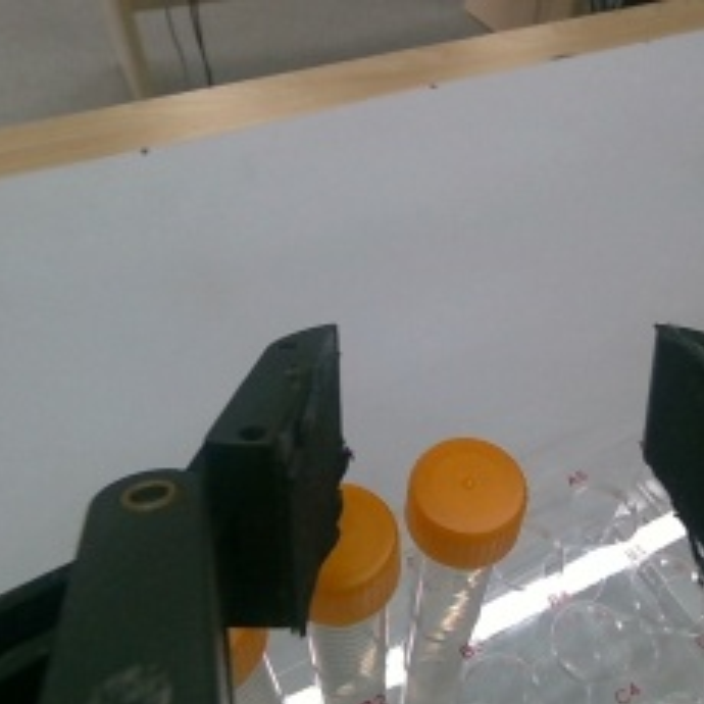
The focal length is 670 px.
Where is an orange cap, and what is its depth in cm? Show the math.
Location: (466, 497)
Edge pixels: (465, 439), (465, 567)
Span in the image = 567 - 439 = 128 px
True span ≈ 2.2 cm
Distance = focal length × true span / span in the image = 670 × 2.2 / 128 = 11.5 cm
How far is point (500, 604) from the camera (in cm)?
22.3
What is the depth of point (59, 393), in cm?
27.5
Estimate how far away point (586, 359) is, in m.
0.30
